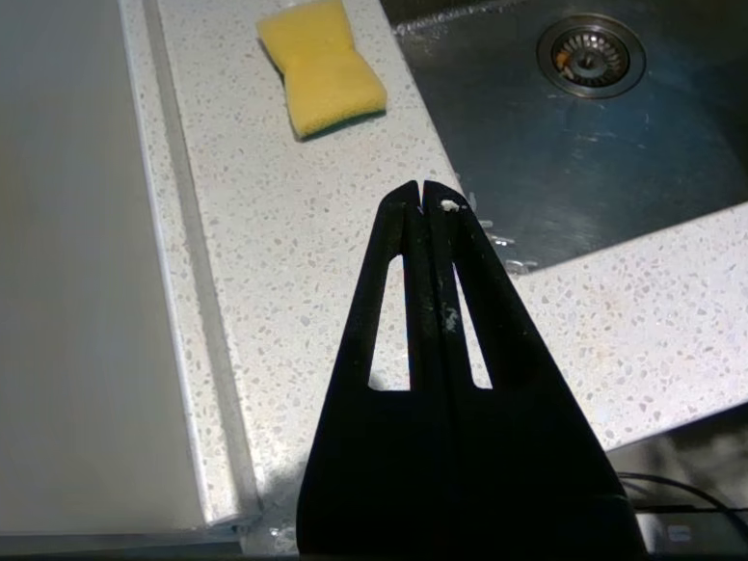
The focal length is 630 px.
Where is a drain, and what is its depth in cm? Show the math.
Pixel: (591, 53)
Edges: (538, 56), (644, 56)
Span in the image = 644 - 538 = 106 px
Actual span ≈ 11.6 cm
Distance from the camera = focal length × actual span / span in the image = 630 × 11.6 / 106 = 68.9 cm
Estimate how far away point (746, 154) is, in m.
0.621
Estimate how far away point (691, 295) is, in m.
0.336
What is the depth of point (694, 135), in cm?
63.7
